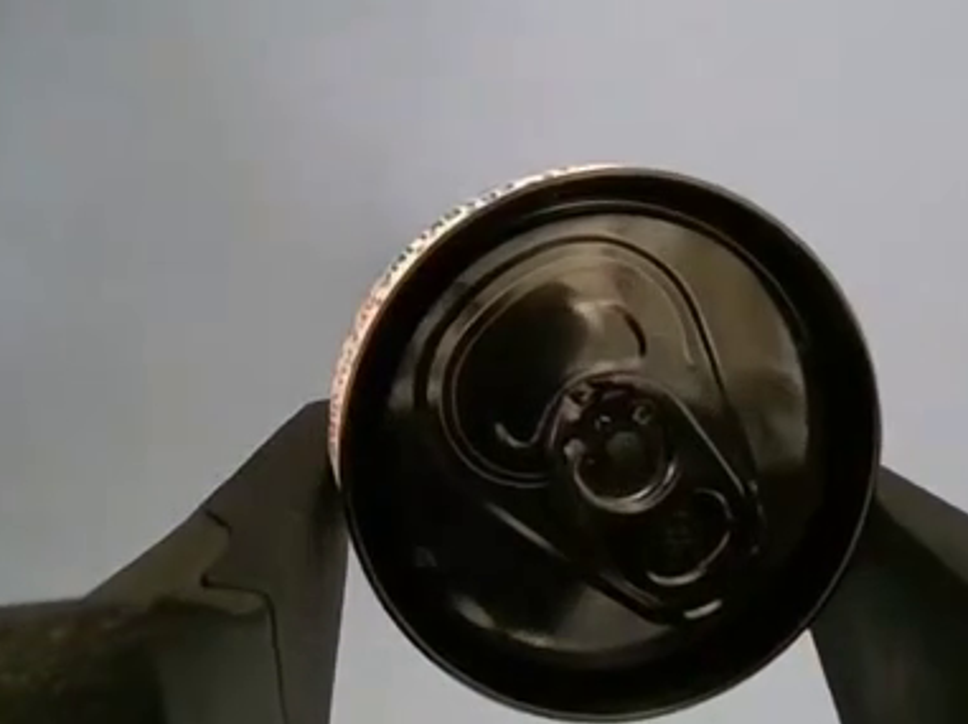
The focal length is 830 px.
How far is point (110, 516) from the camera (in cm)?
25.6
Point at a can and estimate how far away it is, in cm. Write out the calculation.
Location: (605, 422)
Edge pixels: (536, 178), (682, 707)
Apparent span = sqrt((682 - 536)^2 + (707 - 178)^2) = 549 px
Real span ≈ 6.1 cm
Depth = focal length * real span / apparent span = 830 * 6.1 / 549 = 9.2 cm
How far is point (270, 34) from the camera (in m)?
0.26
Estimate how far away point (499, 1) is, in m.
0.27
